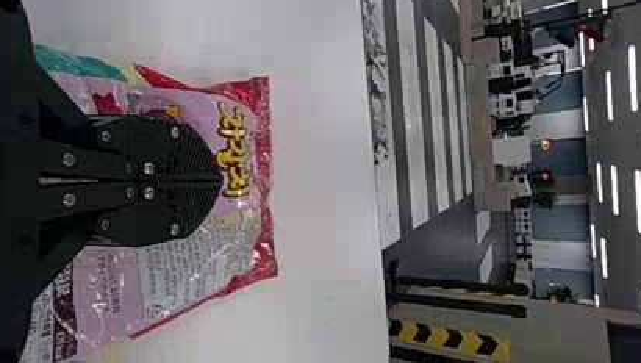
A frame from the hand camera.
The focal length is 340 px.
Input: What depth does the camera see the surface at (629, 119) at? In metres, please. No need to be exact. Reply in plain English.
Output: Close to 6.9 m.
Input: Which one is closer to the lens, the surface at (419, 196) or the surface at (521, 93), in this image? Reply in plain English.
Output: Going with the surface at (419, 196).
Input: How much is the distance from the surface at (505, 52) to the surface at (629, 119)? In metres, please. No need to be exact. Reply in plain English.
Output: 2.8 m
